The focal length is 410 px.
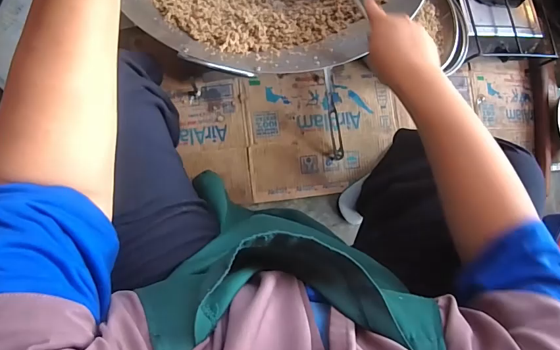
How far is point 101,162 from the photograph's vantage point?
0.295m

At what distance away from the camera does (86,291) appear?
8.67 inches

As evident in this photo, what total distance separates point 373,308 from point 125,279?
222mm

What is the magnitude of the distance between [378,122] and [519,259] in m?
0.647

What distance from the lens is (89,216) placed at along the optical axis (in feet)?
0.855

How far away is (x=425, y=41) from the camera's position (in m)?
0.415

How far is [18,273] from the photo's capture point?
0.609 ft

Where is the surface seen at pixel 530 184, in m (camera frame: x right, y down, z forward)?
(0.332, 0.013, 0.464)

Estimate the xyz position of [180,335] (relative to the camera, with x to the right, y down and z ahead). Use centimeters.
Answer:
(-5.4, 9.0, 21.1)

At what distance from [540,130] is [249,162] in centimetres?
82.4

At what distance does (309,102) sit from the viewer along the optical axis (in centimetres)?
89.5

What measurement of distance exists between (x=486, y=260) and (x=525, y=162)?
8.36 inches

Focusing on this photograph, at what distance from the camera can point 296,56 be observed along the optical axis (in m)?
0.629

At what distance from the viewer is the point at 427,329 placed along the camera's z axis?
24.9 cm

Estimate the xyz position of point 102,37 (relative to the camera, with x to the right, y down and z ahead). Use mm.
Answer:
(-118, -93, 244)

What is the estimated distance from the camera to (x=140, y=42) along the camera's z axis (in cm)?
81.7
